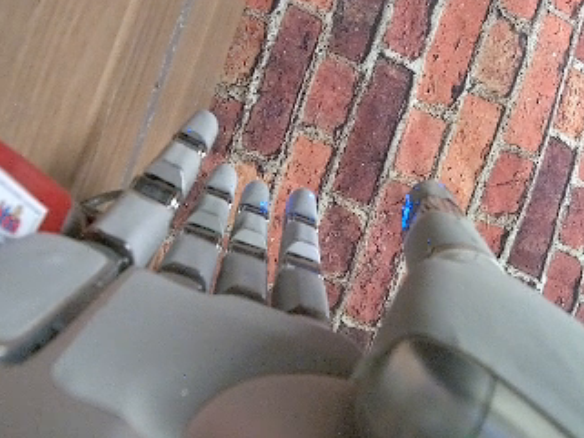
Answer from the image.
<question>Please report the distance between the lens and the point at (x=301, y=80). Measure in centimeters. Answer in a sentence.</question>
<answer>The distance from the camera to the point at (x=301, y=80) is 54.3 cm.</answer>
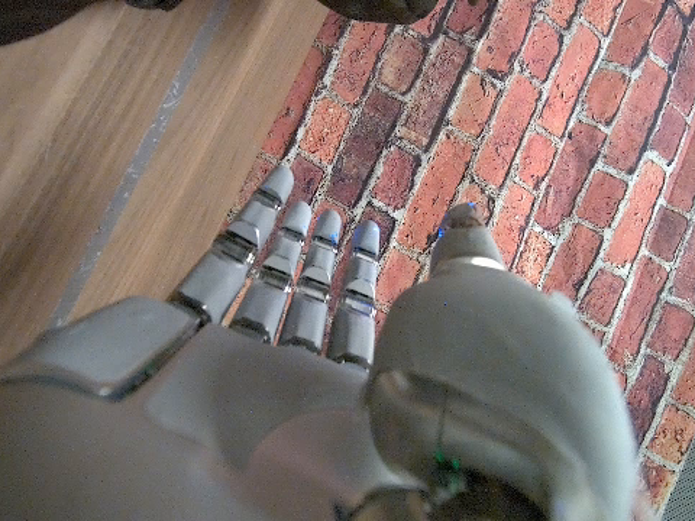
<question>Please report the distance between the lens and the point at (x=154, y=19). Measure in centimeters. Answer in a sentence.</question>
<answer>The distance from the camera to the point at (x=154, y=19) is 19.1 cm.</answer>
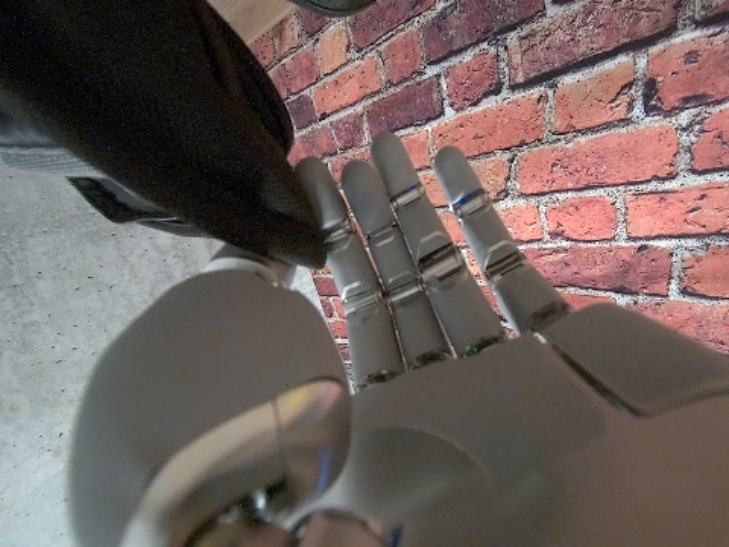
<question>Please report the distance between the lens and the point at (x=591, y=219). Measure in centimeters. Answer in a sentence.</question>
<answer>The distance from the camera to the point at (x=591, y=219) is 44.6 cm.</answer>
